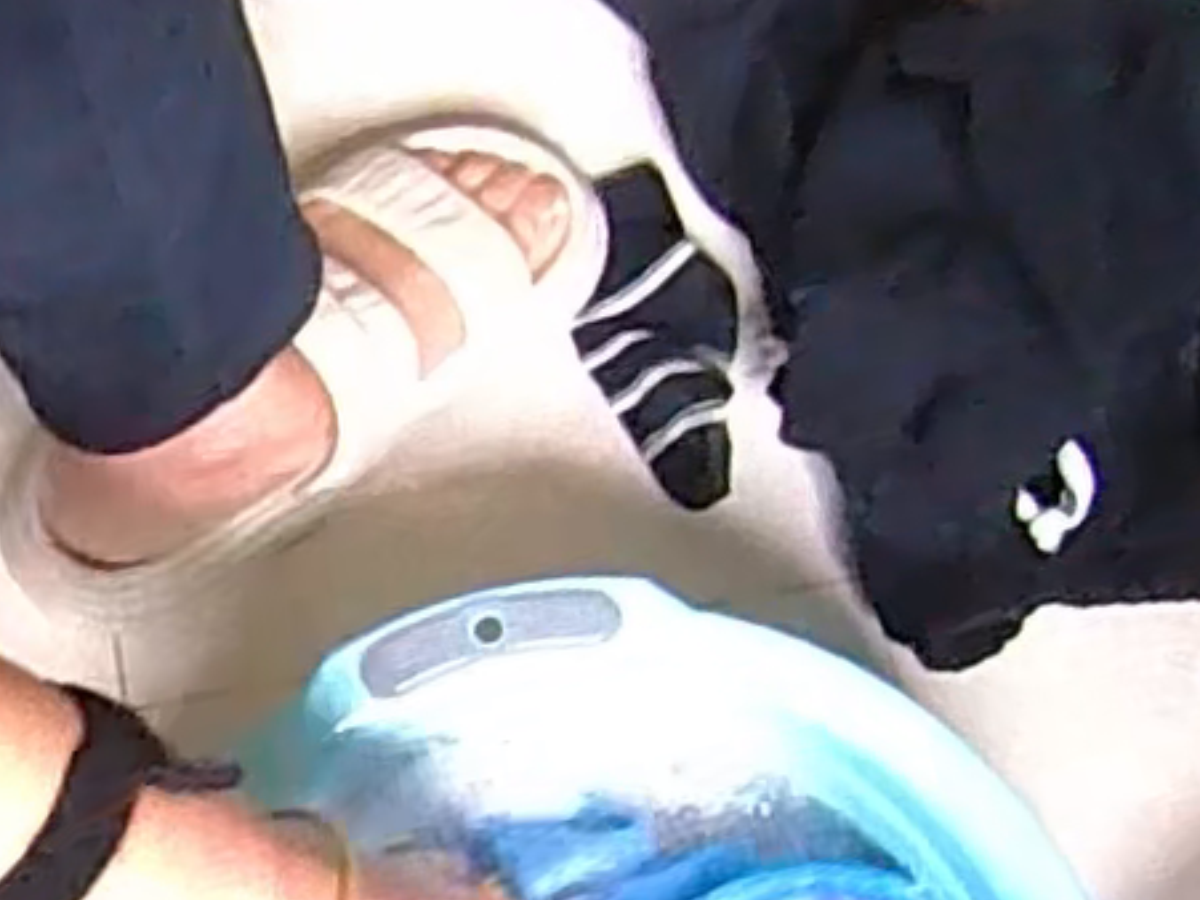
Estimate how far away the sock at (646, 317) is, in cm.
68.6
